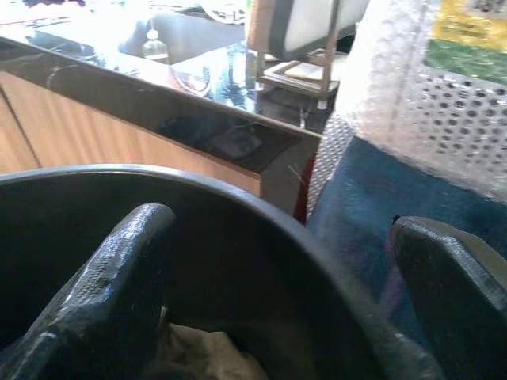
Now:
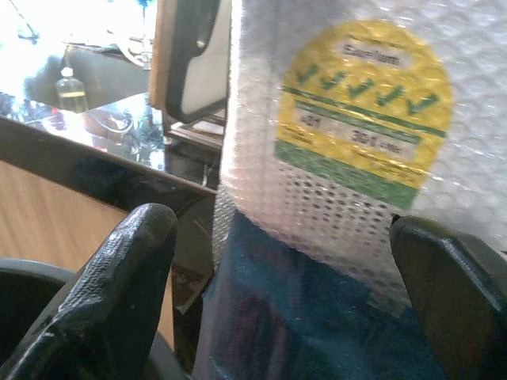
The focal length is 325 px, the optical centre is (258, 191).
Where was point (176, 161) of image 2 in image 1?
[268, 108]
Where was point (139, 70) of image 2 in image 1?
[220, 25]
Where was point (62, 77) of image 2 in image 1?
[147, 39]
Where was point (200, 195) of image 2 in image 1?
[298, 138]
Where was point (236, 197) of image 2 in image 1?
[361, 122]
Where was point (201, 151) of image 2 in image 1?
[295, 96]
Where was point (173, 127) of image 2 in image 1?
[266, 72]
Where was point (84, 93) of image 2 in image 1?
[167, 55]
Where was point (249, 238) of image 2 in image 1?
[365, 171]
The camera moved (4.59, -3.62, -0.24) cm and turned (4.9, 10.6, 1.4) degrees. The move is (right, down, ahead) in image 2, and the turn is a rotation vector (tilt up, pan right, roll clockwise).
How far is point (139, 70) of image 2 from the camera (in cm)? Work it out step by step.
Match in image 1: (220, 25)
Lens distortion: small
Corrected for the turn = (220, 25) rotated by (-4.9, -10.6, -1.4) degrees = (156, 55)
Shift in x = 156 - 139 = 17 px
Pixels from centre = 156 - 258 = -102 px
Depth = (focal length × move right - pixels from centre × move ahead) / shift = (325 × 4.59 - (-102) × (-0.24)) / 17 = (1491.75 - 24.48) / 17 = 1467.27 / 17 = 86.3 cm
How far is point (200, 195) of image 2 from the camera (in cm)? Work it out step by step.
Match in image 1: (298, 138)
Lens distortion: small
Corrected for the turn = (298, 138) rotated by (-4.9, -10.6, -1.4) degrees = (237, 166)
Shift in x = 237 - 200 = 37 px
Pixels from centre = 237 - 258 = -21 px
Depth = (focal length × move right - pixels from centre × move ahead) / shift = (325 × 4.59 - (-21) × (-0.24)) / 37 = (1491.75 - 5.04) / 37 = 1486.71 / 37 = 40.2 cm
